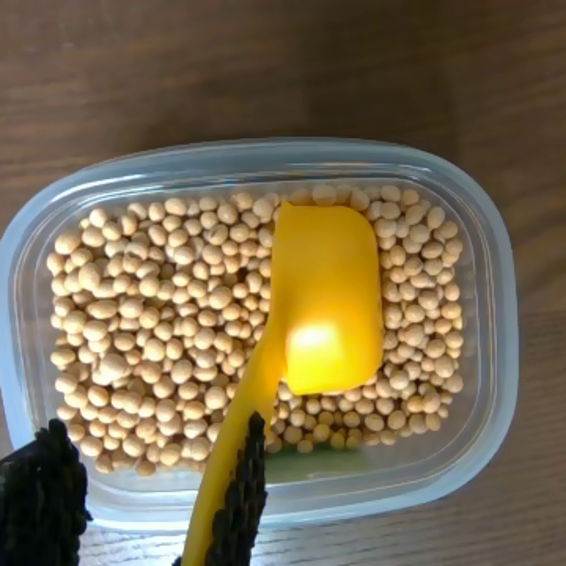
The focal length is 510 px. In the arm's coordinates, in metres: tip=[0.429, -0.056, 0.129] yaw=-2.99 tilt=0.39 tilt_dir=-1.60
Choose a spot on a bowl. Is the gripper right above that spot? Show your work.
Bowl: at (341, 485)
Going straight down, the gripper lands at: (306, 385)
Offset right in the image ≈ 0.013 m
Offset up in the image ≈ -0.035 m
Image right, in the arm's axes = (cos(yaw), sin(yaw)) = (cos(-2.99), sin(-2.99)) = (-0.989, -0.151)
Image up, in the arm's axes = (-sin(yaw), cos(yaw)) = (0.151, -0.989)
Move = offset right · image right + offset up · image up = 0.013 · (-0.989, -0.151) + (-0.035) · (0.151, -0.989) = (-0.018, 0.033) m
Target = tip + move = (0.429, -0.056) + (-0.018, 0.033) = (0.411, -0.023) m
Distance to move = √((-0.018)² + 0.033²) = 0.038 m
Lined up (within 0.02 m)? 0.038 ≥ 0.02, so no
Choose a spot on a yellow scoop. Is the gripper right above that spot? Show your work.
Yellow scoop: at (319, 343)
Going straight down, the gripper lands at: (306, 385)
Offset right in the image ≈ 0.004 m
Offset up in the image ≈ 0.015 m
Image right, in the arm's axes = (cos(yaw), sin(yaw)) = (cos(-2.99), sin(-2.99)) = (-0.989, -0.151)
Image up, in the arm's axes = (-sin(yaw), cos(yaw)) = (0.151, -0.989)
Move = offset right · image right + offset up · image up = 0.004 · (-0.989, -0.151) + 0.015 · (0.151, -0.989) = (-0.002, -0.015) m
Target = tip + move = (0.429, -0.056) + (-0.002, -0.015) = (0.427, -0.071) m
Distance to move = √((-0.002)² + (-0.015)²) = 0.015 m
Lined up (within 0.02 m)? 0.015 < 0.02, so yes
